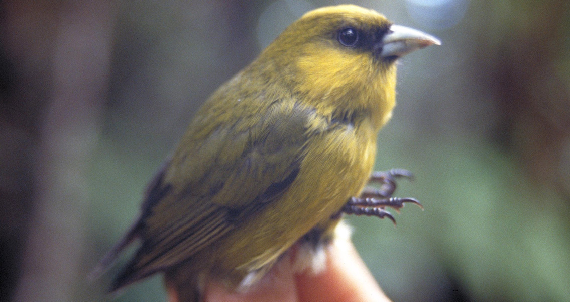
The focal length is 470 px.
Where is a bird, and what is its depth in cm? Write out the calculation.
Pixel: (274, 156)
Endpoints: (114, 290), (400, 27)
Size in the image = sqrt((400 - 114)^2 + (290 - 27)^2) = 389 px
Real size ≈ 7.8 cm
Distance = focal length * real size / size in the image = 470 * 7.8 / 389 = 9.4 cm
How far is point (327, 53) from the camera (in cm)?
9.5
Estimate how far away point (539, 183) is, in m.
0.11
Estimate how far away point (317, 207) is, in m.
0.09
